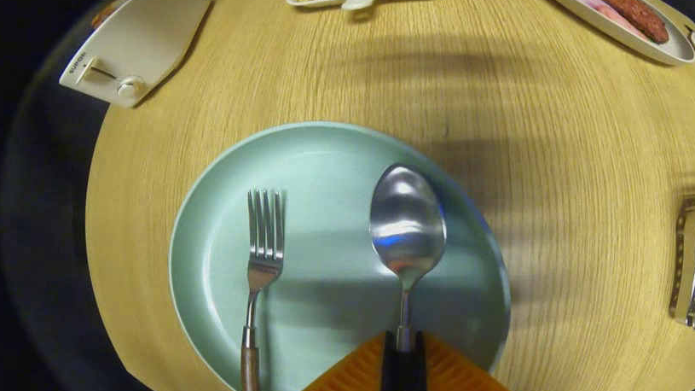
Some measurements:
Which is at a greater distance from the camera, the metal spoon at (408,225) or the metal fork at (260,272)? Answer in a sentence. Of the metal spoon at (408,225) and the metal fork at (260,272), the more distant from the viewpoint is the metal fork.
